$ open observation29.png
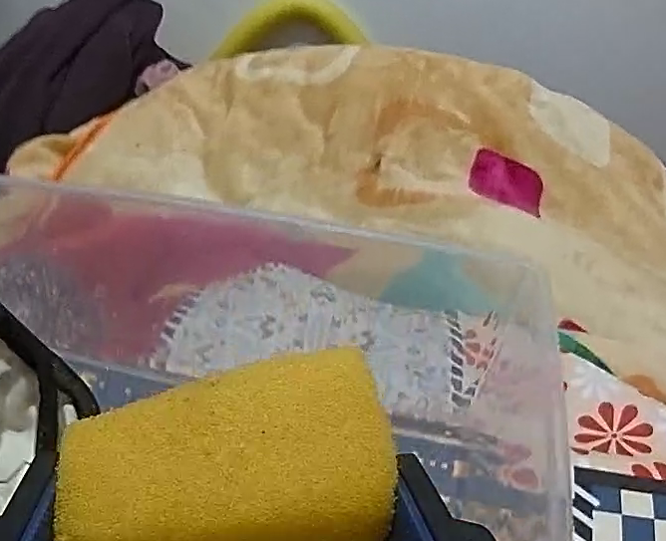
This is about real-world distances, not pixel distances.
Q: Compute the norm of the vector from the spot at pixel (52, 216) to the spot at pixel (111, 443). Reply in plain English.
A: Roughly 0.126 m in a straight line.
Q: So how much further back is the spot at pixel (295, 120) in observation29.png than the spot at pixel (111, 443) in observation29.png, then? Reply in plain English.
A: 0.587 m more distance.
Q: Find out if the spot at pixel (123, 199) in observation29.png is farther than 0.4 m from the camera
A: No.
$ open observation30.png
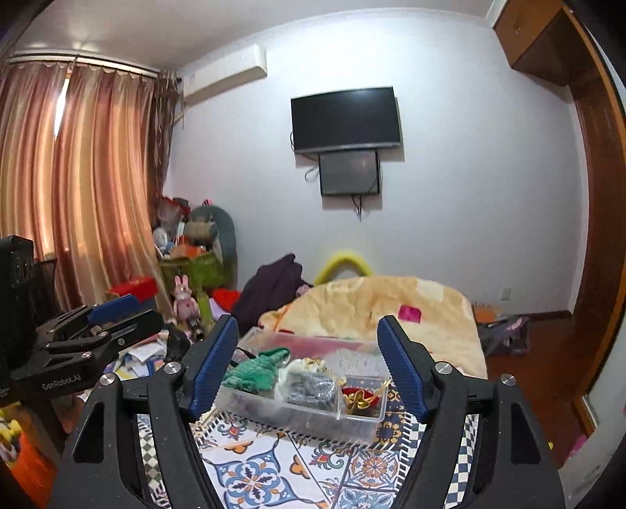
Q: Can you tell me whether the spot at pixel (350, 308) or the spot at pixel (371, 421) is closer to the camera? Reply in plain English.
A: Going with the spot at pixel (371, 421).
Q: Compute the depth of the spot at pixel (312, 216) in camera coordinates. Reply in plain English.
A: Looks like 1.719 m.
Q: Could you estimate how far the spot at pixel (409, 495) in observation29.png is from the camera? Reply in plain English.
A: It's about 0.099 m away.
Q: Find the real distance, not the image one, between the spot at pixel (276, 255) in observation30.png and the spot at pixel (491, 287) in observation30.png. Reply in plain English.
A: Around 1.692 m.
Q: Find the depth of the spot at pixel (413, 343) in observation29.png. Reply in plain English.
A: I'd estimate 0.206 m.
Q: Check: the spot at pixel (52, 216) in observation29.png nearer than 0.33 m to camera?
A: Yes.
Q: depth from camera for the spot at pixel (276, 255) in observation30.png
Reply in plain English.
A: 1.885 m, roughly.
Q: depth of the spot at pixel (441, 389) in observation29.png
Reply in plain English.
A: Roughly 0.215 m from the viewpoint.
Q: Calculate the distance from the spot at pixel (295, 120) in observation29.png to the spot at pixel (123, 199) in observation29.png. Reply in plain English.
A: About 0.517 m apart.
